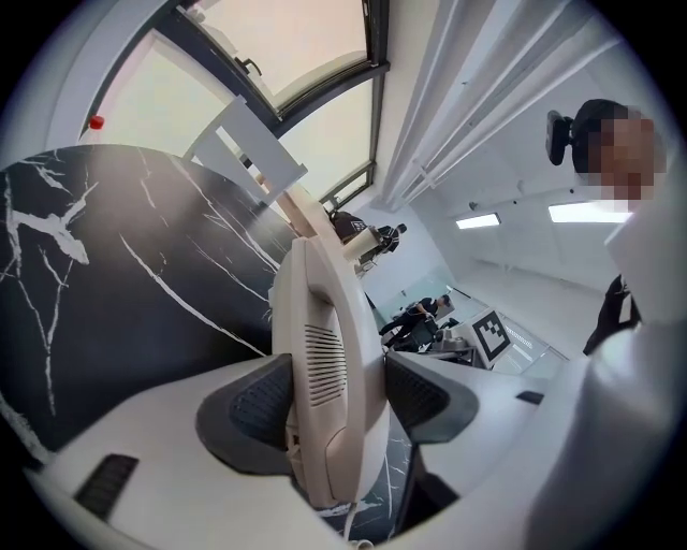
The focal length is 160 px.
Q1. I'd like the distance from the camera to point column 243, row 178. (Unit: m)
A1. 0.40 m or so.

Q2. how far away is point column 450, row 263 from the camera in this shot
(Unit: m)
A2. About 4.04 m from the camera.

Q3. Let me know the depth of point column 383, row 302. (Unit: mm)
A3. 4435 mm, roughly.

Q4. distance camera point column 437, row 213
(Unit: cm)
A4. It's 379 cm away.

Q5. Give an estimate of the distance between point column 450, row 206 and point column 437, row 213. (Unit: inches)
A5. Just about 15 in.

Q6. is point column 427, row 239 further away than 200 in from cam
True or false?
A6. false

